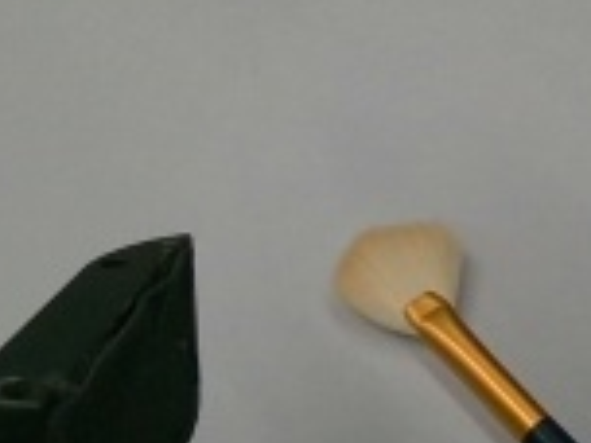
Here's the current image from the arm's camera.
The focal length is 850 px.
1. For this image, determine the depth of the fan brush seen at 491,374. Give it in mm. A rough figure will do.
154 mm
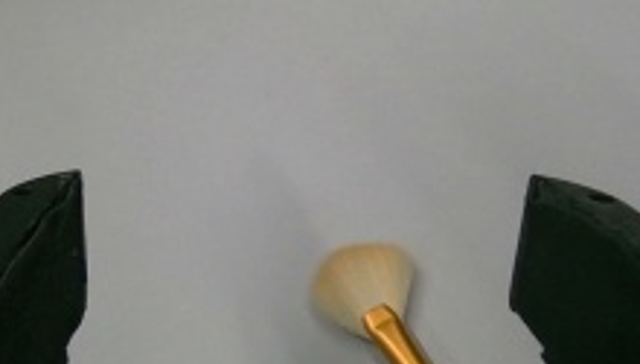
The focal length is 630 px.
2. For this image, determine the depth of the spot at 167,260. Give it in mm. A rough figure will do.
193 mm
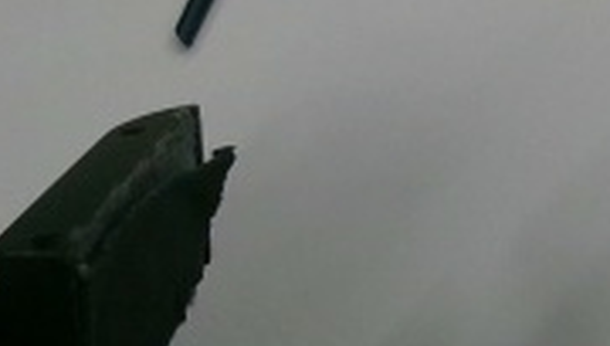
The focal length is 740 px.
3. For this image, determine the depth of the spot at 547,69. Give it in mm. A rough figure will do.
171 mm
